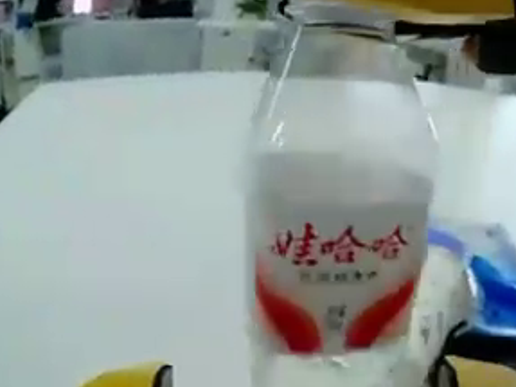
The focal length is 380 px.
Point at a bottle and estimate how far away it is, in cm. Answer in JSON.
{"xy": [346, 146], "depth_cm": 8.3}
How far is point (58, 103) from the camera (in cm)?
70.1
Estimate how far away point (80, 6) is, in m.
2.60
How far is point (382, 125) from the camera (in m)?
0.08
